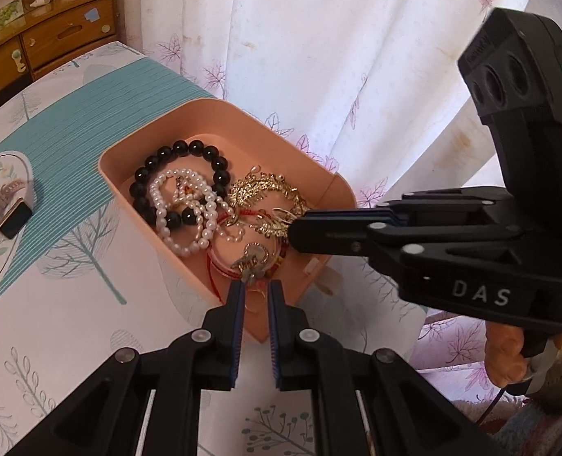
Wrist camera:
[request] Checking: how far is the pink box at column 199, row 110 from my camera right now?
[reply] around 209 mm
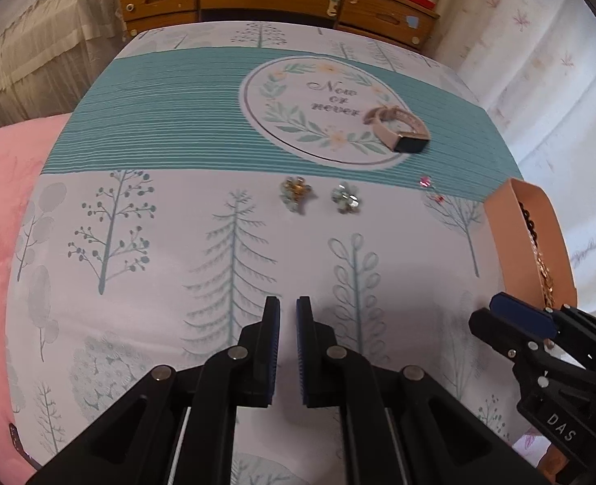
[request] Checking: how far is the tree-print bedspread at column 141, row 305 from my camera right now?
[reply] around 140 mm
